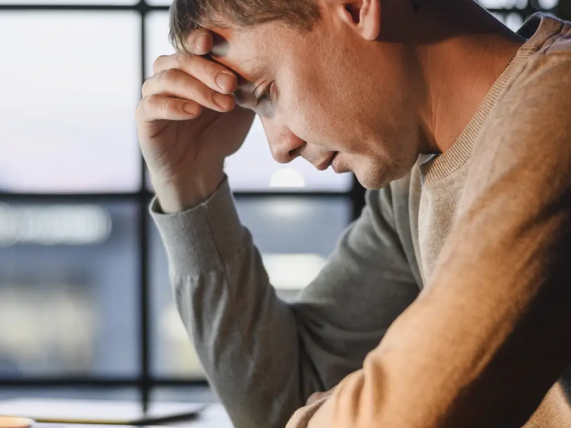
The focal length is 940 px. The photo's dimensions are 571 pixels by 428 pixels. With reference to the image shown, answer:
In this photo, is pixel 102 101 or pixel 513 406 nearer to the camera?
pixel 513 406

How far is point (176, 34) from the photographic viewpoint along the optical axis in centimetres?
120

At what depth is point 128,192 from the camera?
7.19 ft

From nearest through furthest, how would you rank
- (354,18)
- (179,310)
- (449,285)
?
1. (449,285)
2. (354,18)
3. (179,310)

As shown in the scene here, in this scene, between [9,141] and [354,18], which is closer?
[354,18]

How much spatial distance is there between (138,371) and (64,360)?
0.60 ft

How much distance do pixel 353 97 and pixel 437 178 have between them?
17 centimetres

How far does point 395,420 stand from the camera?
0.76 m

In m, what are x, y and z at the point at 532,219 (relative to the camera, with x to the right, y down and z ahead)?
(0.20, 0.01, 0.78)

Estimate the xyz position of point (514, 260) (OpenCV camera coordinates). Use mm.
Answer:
(182, 37, 762)

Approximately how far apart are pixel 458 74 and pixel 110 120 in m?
1.22

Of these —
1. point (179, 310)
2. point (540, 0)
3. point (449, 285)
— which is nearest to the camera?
point (449, 285)

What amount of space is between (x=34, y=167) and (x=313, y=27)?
125 centimetres

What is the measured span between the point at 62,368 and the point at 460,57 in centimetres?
142

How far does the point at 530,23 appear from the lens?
1197mm

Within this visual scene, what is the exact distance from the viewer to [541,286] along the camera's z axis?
761mm

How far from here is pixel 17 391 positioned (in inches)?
86.8

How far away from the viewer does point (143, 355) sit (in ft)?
7.27

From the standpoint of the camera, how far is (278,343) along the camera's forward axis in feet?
4.42

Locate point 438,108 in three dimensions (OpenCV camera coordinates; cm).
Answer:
(19, -13, 116)

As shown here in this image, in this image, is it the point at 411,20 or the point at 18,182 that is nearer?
the point at 411,20

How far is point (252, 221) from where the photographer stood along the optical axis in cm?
225

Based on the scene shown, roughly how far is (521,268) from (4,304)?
5.48 ft
